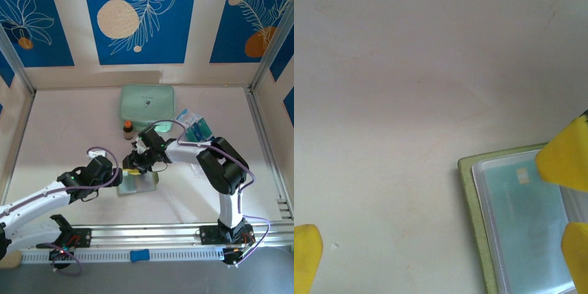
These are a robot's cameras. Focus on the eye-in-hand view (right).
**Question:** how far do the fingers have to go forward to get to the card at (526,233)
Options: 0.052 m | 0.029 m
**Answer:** 0.052 m

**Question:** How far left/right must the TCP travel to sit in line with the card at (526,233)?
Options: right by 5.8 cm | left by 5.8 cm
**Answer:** right by 5.8 cm

